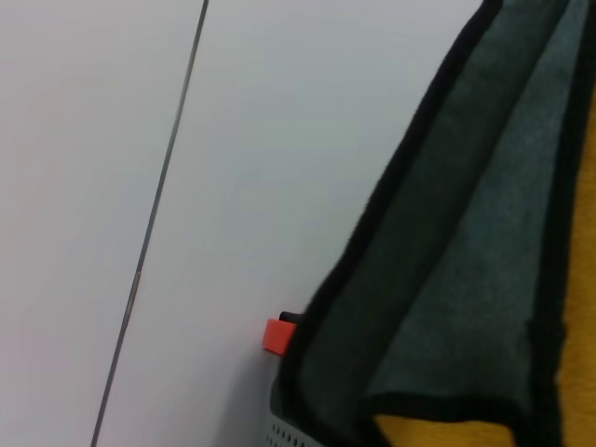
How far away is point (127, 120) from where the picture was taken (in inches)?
16.22

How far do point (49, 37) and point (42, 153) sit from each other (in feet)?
0.26

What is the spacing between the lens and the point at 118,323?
0.41 m

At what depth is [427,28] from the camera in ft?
1.86

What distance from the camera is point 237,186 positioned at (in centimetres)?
46.3

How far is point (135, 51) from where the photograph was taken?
16.30 inches

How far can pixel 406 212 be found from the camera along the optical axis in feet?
0.94

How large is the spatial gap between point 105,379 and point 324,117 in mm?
280

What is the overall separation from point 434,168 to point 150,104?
232 millimetres

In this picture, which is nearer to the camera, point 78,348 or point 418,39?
point 78,348

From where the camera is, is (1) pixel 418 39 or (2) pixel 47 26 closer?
(2) pixel 47 26

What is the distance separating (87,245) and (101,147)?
70 millimetres

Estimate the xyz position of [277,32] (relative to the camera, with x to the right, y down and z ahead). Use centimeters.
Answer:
(-1.2, -16.4, 48.3)

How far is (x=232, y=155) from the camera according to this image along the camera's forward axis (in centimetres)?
46.2

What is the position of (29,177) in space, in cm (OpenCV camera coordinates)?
(-17.4, -3.2, 38.1)

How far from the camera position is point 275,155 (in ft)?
1.58

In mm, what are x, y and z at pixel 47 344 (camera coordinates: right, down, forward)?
(-167, 81, 392)

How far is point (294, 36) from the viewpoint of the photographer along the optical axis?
49.1 cm

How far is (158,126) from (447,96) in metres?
0.23
